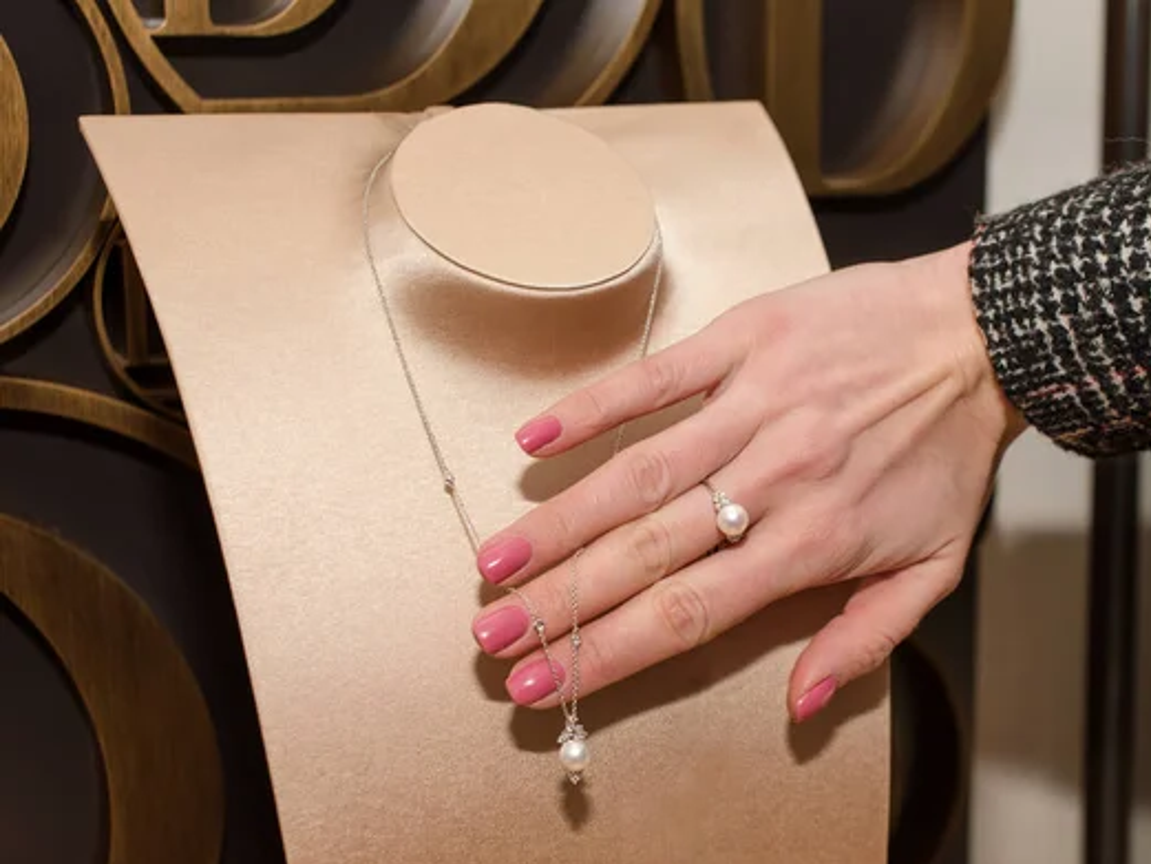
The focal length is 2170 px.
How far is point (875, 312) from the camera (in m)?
0.728
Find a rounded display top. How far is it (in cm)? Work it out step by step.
Pixel: (522, 197)
Endpoints: (394, 157), (652, 237)
Span in the image = √((652 - 394)² + (237 - 157)²) = 270 px
Physical span ≈ 8.9 cm
Depth = focal length · physical span / span in the image = 2170 · 8.9 / 270 = 71.5 cm
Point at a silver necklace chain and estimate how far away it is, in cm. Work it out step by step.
Pixel: (458, 498)
Endpoints: (392, 149), (577, 781)
Span in the image = √((577 - 392)² + (781 - 149)²) = 659 px
Physical span ≈ 20.1 cm
Depth = focal length · physical span / span in the image = 2170 · 20.1 / 659 = 66.2 cm
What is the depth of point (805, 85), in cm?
91.3
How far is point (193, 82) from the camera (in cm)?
82.2
